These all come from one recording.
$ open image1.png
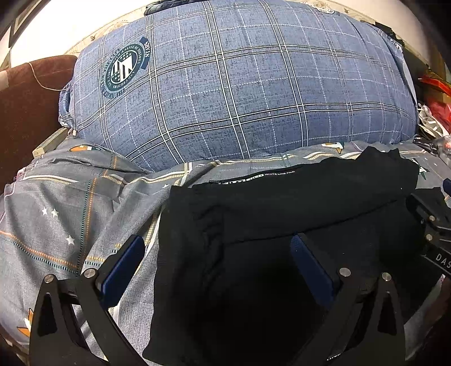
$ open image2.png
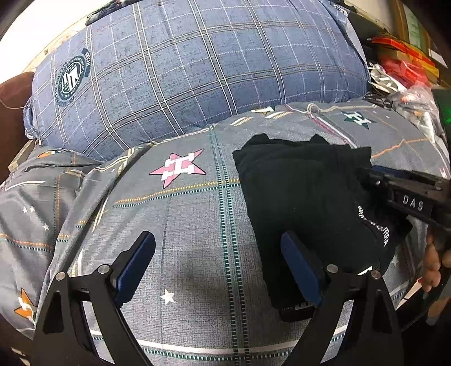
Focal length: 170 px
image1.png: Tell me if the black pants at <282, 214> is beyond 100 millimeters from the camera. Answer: Yes
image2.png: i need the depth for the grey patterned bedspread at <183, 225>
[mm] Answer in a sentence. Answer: The grey patterned bedspread at <183, 225> sits about 205 millimeters away.
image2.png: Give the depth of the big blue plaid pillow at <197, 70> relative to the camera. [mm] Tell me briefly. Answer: About 356 millimeters.
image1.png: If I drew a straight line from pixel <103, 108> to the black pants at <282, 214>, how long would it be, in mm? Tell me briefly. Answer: Around 457 millimeters, point to point.
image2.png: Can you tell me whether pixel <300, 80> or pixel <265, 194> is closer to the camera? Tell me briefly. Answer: Pixel <265, 194>.
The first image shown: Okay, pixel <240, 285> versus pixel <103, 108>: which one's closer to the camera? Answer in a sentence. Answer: Pixel <240, 285> sits closer.
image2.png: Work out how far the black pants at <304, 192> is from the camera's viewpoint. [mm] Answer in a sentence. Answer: The camera is 142 millimeters from the black pants at <304, 192>.
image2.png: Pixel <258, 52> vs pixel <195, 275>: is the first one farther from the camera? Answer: Yes
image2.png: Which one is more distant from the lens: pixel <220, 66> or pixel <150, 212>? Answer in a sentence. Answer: It would be pixel <220, 66>.
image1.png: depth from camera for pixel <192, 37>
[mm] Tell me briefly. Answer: Looks like 292 millimeters.
